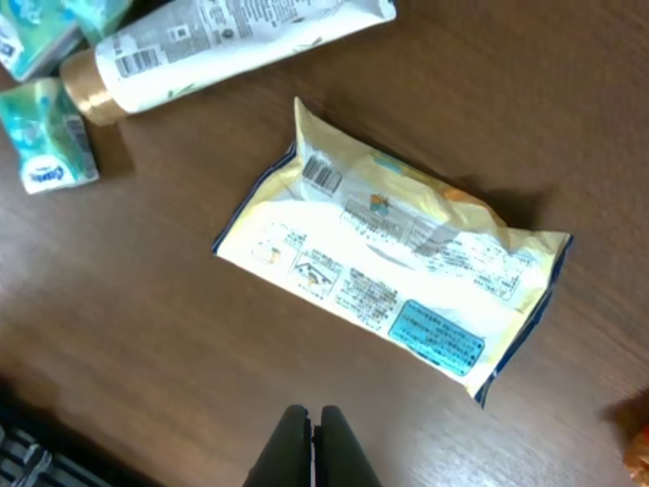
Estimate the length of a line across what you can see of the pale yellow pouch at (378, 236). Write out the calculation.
Physical span ≈ 21.3 cm
Edge pixels: (264, 172), (535, 324)
Span in pixels = √((535 - 264)² + (324 - 172)²) = 311 px
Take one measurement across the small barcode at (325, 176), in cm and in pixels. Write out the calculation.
Physical span ≈ 2.3 cm
Edge pixels: (307, 164), (337, 184)
Span in pixels = √((337 - 307)² + (184 - 164)²) = 36 px
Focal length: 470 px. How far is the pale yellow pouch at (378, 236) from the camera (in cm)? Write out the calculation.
Depth = focal length · physical span / span in pixels = 470 · 21.3 / 311 = 32.2 cm
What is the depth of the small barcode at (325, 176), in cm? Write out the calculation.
Depth = focal length · physical span / span in pixels = 470 · 2.3 / 36 = 30.0 cm
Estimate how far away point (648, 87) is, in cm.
31.0
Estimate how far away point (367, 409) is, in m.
0.376
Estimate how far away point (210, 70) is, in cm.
30.1
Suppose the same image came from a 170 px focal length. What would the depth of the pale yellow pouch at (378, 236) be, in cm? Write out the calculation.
Depth = focal length · physical span / span in pixels = 170 · 21.3 / 311 = 11.6 cm
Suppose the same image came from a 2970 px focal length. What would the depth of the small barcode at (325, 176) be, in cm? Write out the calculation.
Depth = focal length · physical span / span in pixels = 2970 · 2.3 / 36 = 189.7 cm
